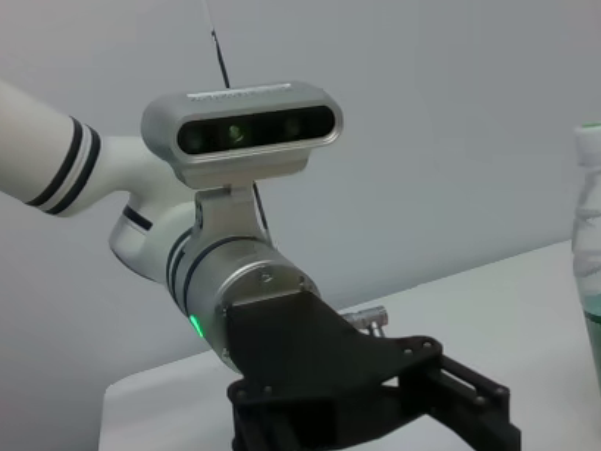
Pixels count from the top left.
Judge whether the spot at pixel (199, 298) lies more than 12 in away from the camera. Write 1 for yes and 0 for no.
1

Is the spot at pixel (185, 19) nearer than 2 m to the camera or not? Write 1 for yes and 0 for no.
1

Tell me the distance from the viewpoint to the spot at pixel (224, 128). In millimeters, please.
It's 451 mm away.

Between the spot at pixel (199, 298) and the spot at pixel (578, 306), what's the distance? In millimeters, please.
Approximately 379 mm.

